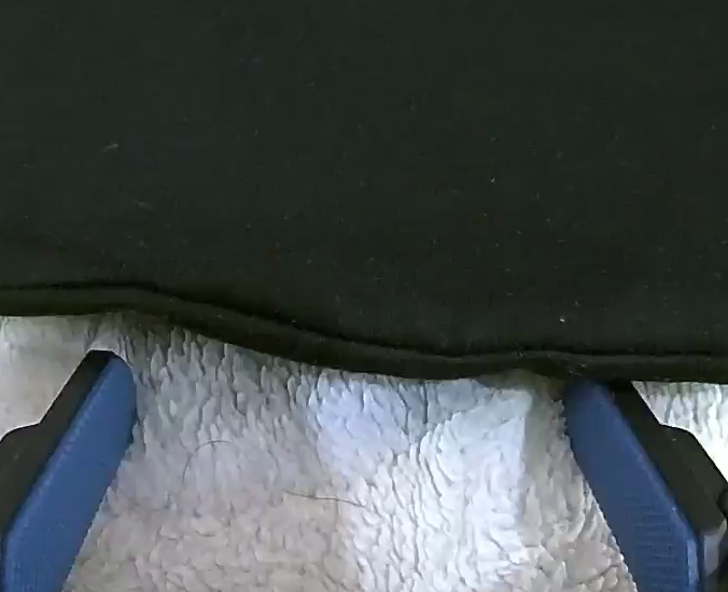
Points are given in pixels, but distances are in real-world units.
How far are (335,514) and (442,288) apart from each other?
0.04 metres

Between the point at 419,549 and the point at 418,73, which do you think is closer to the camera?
the point at 419,549

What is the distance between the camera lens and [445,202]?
0.397 feet

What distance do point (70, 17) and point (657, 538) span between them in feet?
0.58

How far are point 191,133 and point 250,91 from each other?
0.02m

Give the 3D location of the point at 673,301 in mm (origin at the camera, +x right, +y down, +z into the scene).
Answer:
(54, 2, 108)

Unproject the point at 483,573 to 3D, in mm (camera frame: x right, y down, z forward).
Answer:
(19, 45, 100)

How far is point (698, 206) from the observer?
0.12m

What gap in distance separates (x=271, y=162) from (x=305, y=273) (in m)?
0.03

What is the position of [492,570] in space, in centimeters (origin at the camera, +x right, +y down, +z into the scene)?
(2.1, 4.5, 10.0)

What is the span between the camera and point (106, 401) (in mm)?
99

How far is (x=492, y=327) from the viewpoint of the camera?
107 mm

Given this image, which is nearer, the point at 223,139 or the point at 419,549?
the point at 419,549

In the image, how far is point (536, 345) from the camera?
105 millimetres

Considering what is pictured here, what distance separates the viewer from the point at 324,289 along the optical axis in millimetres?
111

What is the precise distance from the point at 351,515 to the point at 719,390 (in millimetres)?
74

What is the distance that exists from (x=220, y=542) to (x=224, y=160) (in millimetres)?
72

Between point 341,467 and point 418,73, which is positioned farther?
point 418,73

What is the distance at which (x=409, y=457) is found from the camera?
0.11 m

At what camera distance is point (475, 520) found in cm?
10.4

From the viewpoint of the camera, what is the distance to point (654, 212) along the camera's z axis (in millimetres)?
118
